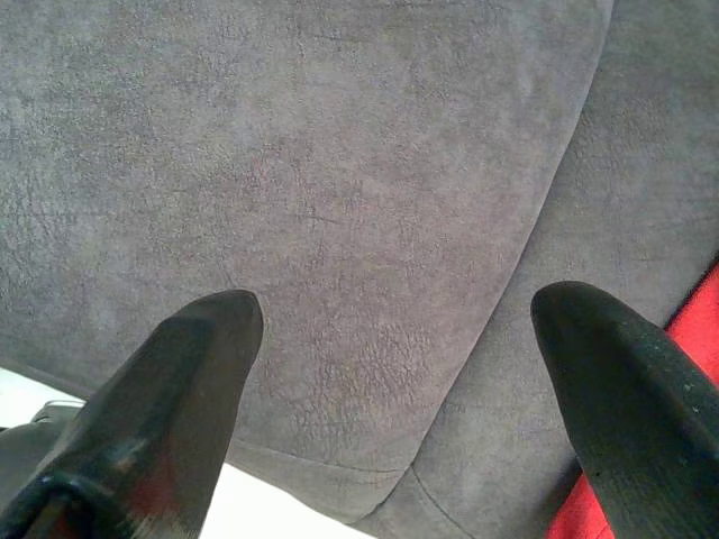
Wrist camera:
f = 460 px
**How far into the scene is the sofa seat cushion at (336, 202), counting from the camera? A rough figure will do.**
approx. 219 mm

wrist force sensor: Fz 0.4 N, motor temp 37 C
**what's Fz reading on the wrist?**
0.4 N

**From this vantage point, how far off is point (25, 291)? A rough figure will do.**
approx. 206 mm

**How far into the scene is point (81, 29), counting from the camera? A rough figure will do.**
approx. 189 mm

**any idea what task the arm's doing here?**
Can't tell for sure, the open gripper is just facing grey upholstery with nothing held.

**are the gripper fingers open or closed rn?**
They're open, with a clear gap between them.

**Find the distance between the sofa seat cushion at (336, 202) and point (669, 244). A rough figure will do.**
approx. 213 mm

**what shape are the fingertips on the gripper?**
Rounded, blunt tips

